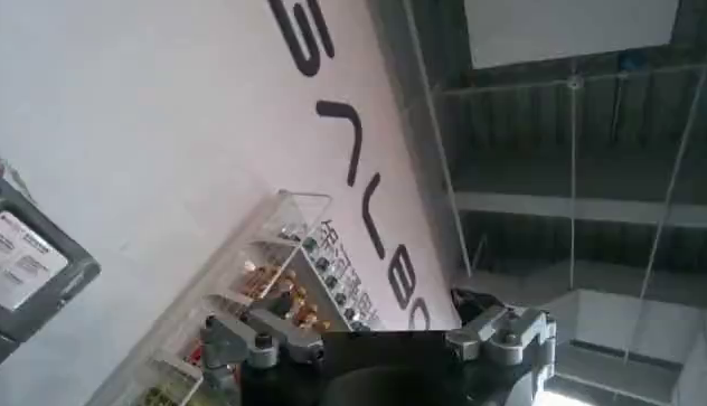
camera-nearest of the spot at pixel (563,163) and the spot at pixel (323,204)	The spot at pixel (323,204)
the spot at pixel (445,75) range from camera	1.5 meters
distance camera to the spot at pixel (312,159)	0.9 meters
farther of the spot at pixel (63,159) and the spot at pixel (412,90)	The spot at pixel (412,90)
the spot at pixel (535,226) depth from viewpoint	1.7 meters
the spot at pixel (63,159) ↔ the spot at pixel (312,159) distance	0.5 meters
